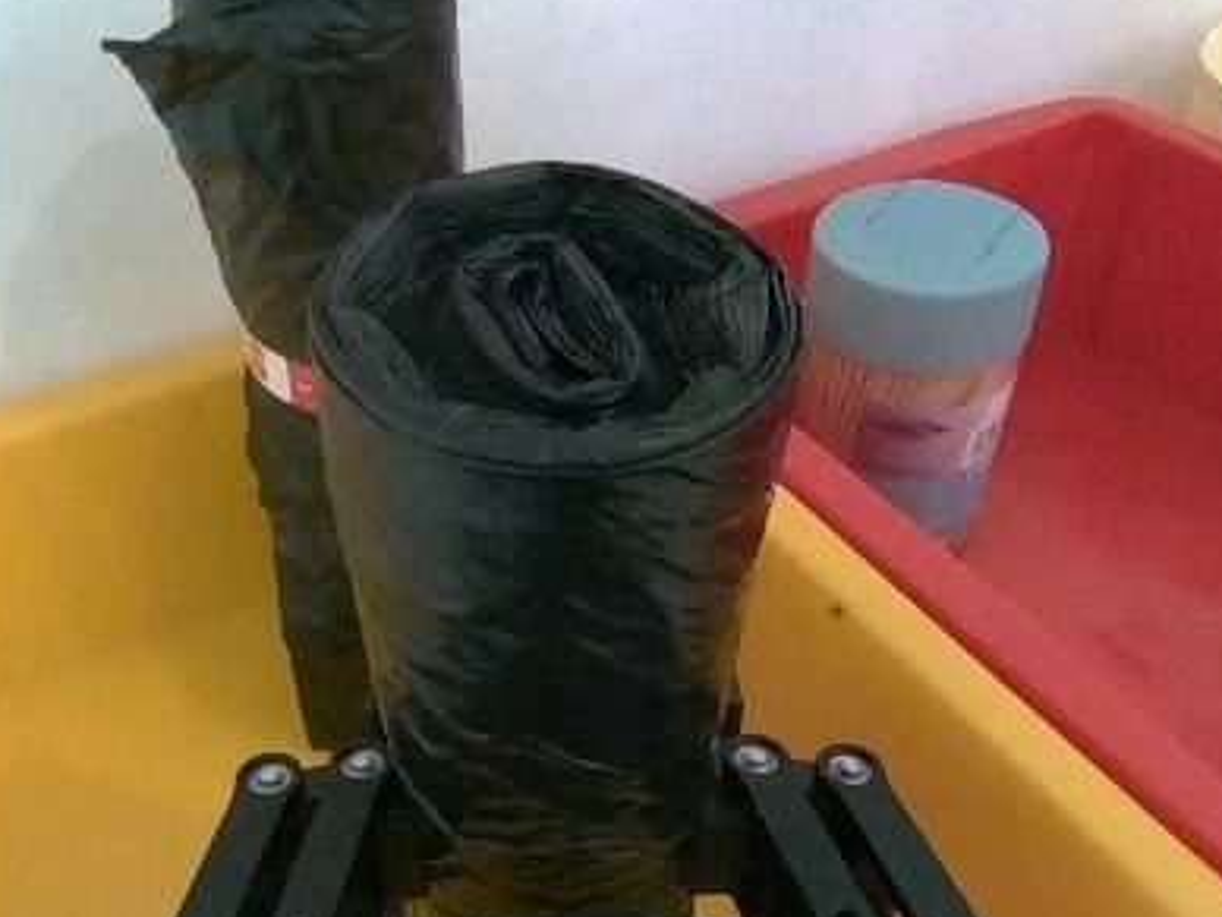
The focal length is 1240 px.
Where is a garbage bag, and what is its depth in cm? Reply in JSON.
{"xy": [565, 505], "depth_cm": 10.4}
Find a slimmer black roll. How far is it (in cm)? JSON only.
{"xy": [313, 127], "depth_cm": 19.0}
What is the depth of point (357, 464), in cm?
11.3
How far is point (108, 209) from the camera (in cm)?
25.4
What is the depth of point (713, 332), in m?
0.12
